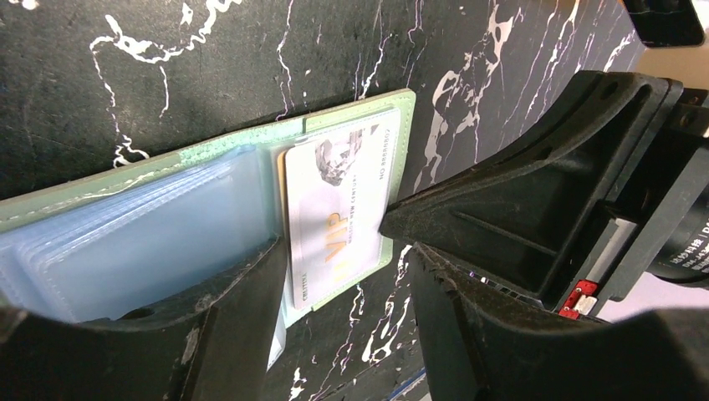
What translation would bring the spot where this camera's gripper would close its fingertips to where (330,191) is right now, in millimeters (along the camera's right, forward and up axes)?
(-5, 0, 23)

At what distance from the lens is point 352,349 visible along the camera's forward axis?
0.241m

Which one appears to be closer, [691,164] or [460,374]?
[460,374]

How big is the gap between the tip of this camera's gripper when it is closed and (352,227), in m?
0.022

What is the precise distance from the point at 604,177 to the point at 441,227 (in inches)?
2.69

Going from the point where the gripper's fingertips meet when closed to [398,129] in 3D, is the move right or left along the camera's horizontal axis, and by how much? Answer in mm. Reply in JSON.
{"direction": "right", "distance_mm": 25}

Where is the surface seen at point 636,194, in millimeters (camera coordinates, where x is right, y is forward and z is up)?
(116, 144, 4)

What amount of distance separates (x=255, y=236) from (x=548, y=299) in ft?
0.424

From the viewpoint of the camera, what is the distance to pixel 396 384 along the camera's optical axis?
33.7 centimetres

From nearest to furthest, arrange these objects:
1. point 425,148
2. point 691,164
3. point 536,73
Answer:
1. point 691,164
2. point 425,148
3. point 536,73

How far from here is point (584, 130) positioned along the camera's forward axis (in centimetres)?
13.9

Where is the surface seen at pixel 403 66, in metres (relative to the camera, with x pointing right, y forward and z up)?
(0.024, 0.158, 0.060)

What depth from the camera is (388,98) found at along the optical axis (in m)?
0.156

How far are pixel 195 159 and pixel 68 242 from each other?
0.039m

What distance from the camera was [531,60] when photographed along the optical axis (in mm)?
239

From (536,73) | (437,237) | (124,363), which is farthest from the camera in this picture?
(536,73)

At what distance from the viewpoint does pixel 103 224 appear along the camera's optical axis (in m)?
0.096

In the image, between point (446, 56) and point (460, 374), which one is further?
point (446, 56)

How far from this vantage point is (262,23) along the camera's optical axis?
4.24 inches

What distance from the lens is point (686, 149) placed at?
127 millimetres

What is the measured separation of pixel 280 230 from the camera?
0.145 metres

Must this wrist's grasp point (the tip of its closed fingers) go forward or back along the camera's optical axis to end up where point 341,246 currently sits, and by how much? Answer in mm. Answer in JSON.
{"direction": "forward", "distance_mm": 22}

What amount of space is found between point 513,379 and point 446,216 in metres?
0.119

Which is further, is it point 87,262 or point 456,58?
point 456,58

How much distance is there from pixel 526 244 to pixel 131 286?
15.4 centimetres

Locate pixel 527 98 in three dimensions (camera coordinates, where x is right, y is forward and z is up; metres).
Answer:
(0.131, 0.261, 0.077)

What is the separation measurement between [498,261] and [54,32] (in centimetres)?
17.7
